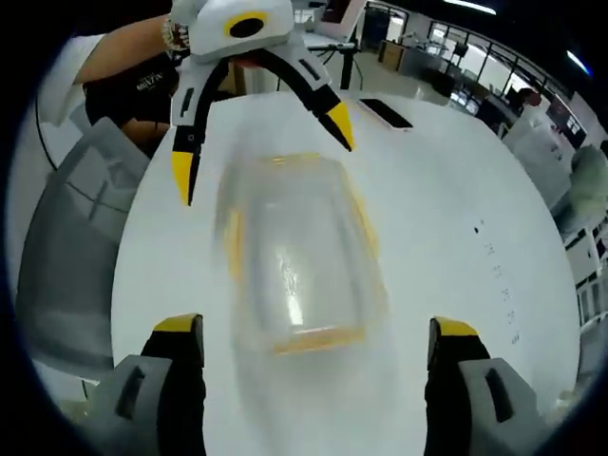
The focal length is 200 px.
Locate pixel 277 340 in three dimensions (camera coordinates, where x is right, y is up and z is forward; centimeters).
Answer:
(-3.4, -10.9, 17.8)

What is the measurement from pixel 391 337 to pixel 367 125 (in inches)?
15.33

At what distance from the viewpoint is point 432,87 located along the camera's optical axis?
296.4cm

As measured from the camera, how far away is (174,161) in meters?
0.132

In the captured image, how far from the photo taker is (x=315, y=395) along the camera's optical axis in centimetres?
15.0

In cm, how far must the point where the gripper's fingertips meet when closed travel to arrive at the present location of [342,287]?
8.4

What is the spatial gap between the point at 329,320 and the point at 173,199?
281 mm

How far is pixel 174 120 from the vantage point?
117 millimetres

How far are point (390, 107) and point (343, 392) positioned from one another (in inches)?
23.82

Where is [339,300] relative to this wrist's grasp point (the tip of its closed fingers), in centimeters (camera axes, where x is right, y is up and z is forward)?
(1.8, -1.7, 7.4)

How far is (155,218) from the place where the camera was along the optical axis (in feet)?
0.796

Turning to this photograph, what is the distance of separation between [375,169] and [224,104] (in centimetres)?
42.8

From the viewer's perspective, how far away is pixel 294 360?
16.9cm

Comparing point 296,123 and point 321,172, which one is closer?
point 321,172

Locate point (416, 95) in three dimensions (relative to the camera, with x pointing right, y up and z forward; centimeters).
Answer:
(175.6, 227.9, 246.6)

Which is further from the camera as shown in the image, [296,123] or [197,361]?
[296,123]

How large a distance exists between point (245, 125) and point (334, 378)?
44.3cm

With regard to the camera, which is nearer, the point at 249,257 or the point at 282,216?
the point at 249,257

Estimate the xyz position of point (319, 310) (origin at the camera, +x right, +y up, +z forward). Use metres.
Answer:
(0.008, -0.081, 0.196)

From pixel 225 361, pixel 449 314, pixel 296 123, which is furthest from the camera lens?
pixel 296 123

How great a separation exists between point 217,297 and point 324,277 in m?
0.121

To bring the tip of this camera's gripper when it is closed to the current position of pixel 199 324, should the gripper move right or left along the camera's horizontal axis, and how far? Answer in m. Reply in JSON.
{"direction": "left", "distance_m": 0.072}

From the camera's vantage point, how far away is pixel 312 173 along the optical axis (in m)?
0.290

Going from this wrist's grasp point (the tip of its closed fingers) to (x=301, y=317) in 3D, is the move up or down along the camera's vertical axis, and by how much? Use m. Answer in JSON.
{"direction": "down", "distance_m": 0.032}

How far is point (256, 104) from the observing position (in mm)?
412

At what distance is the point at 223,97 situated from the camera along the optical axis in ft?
2.462

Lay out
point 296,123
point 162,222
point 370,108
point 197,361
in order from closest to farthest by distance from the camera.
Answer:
1. point 197,361
2. point 162,222
3. point 296,123
4. point 370,108
